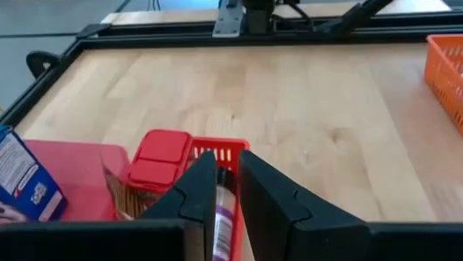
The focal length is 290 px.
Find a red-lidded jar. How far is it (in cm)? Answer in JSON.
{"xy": [158, 167], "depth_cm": 24.0}
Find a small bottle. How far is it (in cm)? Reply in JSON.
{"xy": [226, 200], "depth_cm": 25.6}
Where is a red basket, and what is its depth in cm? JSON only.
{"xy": [226, 148], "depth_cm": 29.2}
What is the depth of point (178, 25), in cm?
58.6
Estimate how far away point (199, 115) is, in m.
0.41
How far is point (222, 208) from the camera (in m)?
0.25
